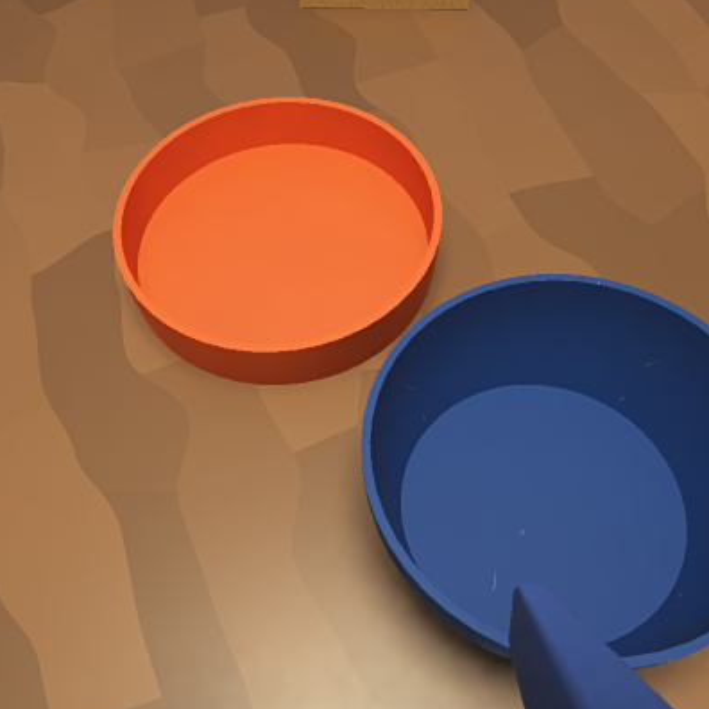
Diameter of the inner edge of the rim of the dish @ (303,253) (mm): 117
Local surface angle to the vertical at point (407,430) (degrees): 19
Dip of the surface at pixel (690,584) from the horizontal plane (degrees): 70
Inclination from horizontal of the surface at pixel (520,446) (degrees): 0
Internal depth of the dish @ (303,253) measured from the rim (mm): 22
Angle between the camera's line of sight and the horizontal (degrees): 58
